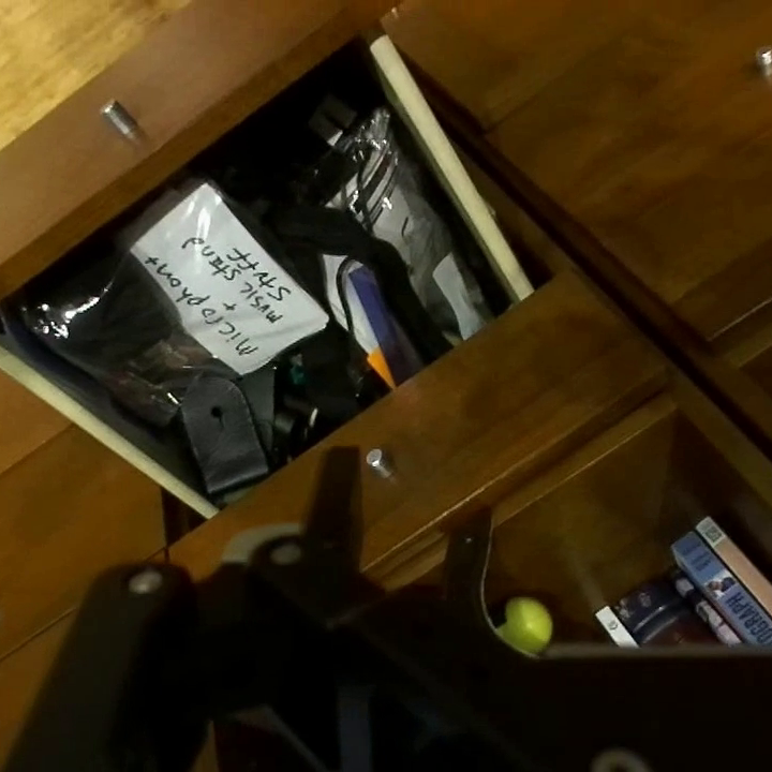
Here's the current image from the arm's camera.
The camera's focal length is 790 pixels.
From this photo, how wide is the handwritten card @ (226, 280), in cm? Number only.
7.5
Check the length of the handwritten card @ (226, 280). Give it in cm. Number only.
11.6
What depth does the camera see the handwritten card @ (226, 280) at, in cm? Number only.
49.6
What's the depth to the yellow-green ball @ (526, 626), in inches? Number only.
20.2
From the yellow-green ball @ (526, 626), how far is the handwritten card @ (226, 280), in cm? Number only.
29.5
